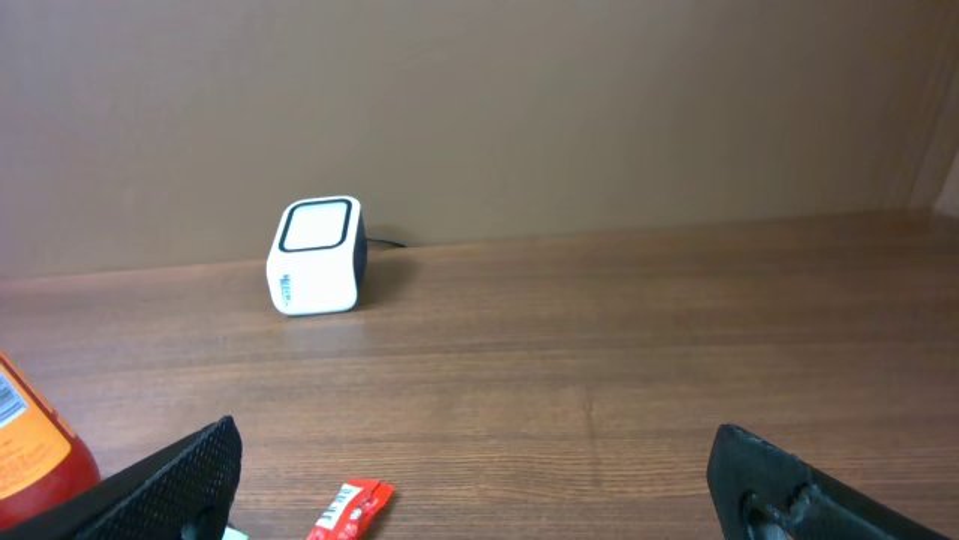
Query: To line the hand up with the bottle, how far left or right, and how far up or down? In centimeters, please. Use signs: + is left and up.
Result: [24, -14]
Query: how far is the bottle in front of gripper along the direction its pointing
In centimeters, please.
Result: 13
